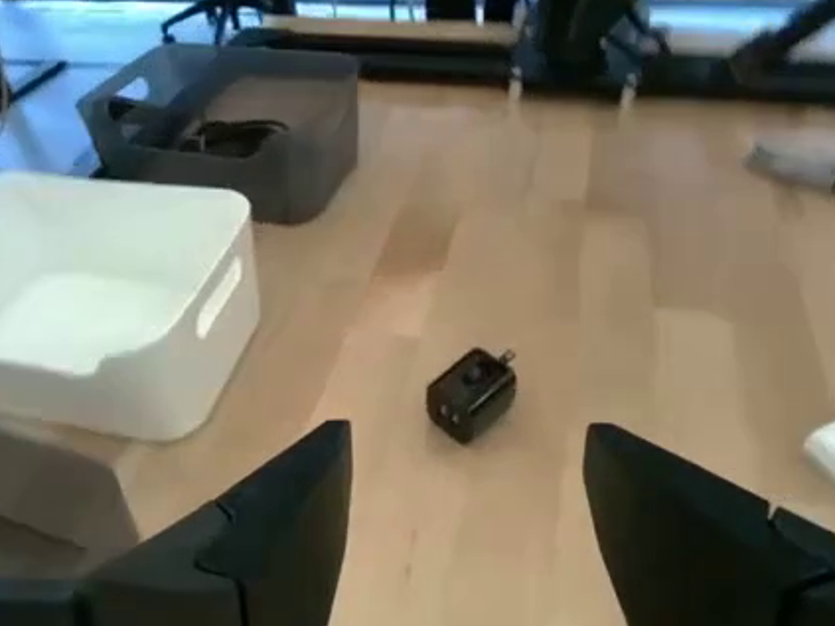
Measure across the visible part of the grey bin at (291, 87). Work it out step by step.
True size ~ 21.2 cm
Edge pixels: (86, 122), (356, 142)
Size in pixels = sqrt((356 - 86)**2 + (142 - 122)**2) = 271 px
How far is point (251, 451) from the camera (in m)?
0.348
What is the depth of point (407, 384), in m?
0.378
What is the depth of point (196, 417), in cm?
35.5
